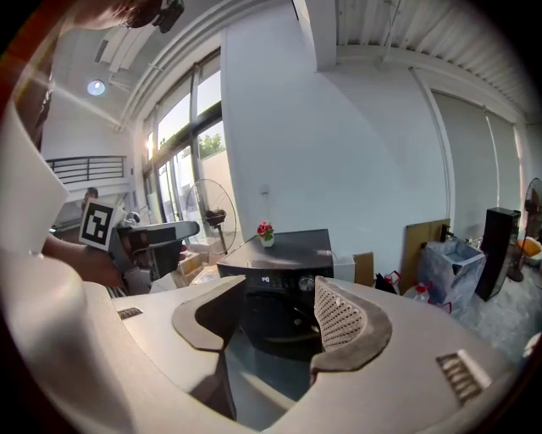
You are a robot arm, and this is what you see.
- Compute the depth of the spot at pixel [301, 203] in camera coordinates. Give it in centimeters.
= 118
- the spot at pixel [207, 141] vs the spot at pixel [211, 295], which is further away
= spot at pixel [207, 141]
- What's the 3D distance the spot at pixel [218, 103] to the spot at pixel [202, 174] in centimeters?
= 116
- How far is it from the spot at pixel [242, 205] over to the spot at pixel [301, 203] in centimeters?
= 65
